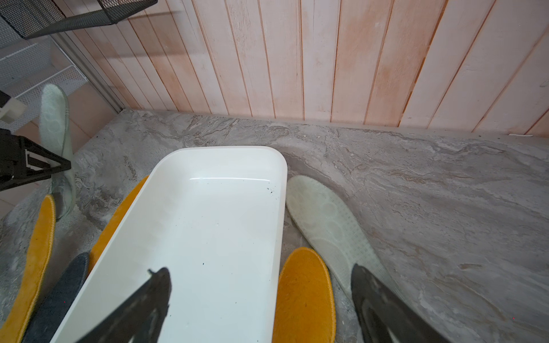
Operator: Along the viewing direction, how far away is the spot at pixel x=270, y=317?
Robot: 18.7 cm
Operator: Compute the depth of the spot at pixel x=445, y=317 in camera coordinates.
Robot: 21.4 cm
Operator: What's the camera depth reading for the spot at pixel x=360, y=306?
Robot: 8.8 cm
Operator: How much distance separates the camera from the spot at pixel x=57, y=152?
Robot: 33.0 cm
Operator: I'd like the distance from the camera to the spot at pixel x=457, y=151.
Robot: 32.8 cm
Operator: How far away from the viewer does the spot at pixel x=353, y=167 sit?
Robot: 35.2 cm
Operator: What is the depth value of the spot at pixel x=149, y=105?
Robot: 72.5 cm
